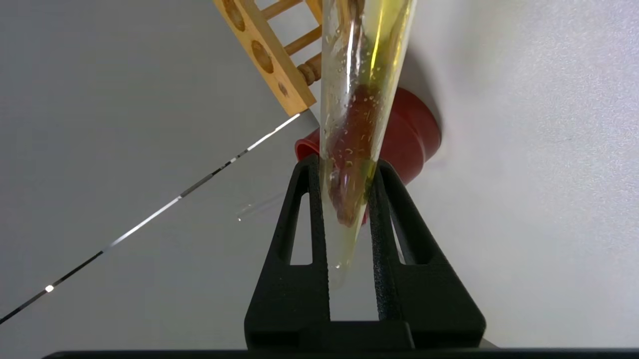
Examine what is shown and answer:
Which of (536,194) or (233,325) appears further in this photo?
(233,325)

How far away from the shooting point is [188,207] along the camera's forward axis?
15.37 inches

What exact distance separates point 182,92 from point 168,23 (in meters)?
0.080

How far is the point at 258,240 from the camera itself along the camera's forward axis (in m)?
0.422

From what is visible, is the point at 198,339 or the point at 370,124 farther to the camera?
the point at 198,339

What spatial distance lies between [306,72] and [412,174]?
11.1 cm

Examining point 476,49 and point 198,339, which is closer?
point 476,49

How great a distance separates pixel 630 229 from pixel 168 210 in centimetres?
40.6

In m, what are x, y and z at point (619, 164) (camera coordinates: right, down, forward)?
(0.151, -0.006, 0.159)

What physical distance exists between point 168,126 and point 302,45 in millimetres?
219

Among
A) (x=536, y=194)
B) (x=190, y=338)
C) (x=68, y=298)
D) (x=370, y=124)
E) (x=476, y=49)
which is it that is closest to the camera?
(x=370, y=124)

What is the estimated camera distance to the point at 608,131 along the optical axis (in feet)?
0.502

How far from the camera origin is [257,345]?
68 mm

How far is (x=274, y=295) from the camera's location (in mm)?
74

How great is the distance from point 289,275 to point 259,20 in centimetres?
15.8

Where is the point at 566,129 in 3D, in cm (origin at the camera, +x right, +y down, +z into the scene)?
(13.2, -2.5, 16.9)

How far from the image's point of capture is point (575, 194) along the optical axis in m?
0.189

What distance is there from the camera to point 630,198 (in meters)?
0.165

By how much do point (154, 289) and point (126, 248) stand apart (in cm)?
6.1

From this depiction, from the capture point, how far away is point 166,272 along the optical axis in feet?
1.271

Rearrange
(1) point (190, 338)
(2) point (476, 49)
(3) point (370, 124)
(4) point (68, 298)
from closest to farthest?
(3) point (370, 124) < (2) point (476, 49) < (4) point (68, 298) < (1) point (190, 338)

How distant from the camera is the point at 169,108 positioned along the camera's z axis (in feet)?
1.231

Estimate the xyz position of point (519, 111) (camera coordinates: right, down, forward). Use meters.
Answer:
(0.118, -0.038, 0.184)
